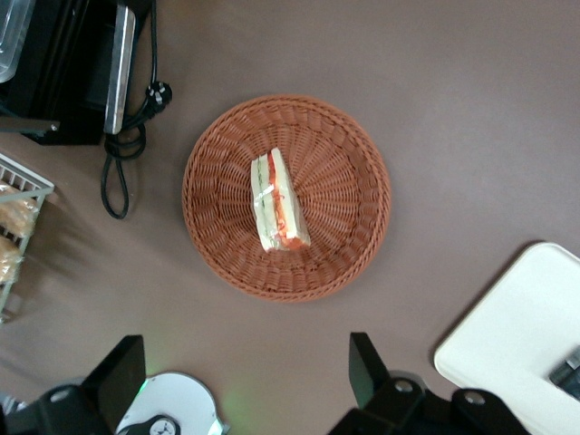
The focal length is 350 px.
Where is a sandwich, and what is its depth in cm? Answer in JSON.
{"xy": [279, 201], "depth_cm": 45.6}
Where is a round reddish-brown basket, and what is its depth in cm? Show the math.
Position in the image: (343, 181)
Edge pixels: (181, 198), (391, 198)
Apparent size = 391 − 181 = 210 px
Physical size ≈ 29.6 cm
Distance from the camera = focal length × physical size / apparent size = 350 × 29.6 / 210 = 49.3 cm
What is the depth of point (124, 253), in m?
0.60
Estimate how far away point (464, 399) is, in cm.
9.8
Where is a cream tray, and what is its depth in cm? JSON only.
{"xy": [517, 336], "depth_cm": 54.8}
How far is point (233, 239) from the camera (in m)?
0.55
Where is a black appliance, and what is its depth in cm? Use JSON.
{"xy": [82, 72], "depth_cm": 46.8}
